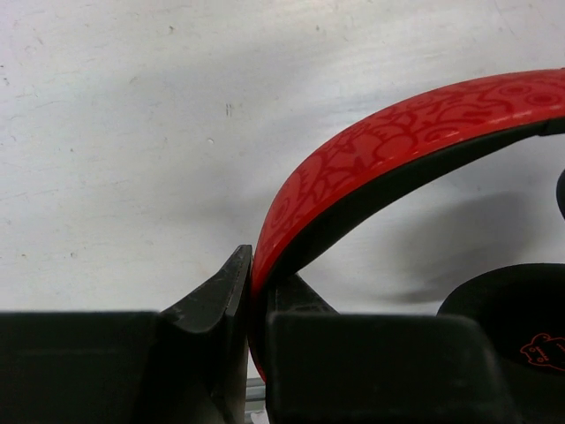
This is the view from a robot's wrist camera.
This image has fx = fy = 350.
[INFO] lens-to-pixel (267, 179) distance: 196mm
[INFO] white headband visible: no
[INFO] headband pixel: (397, 141)
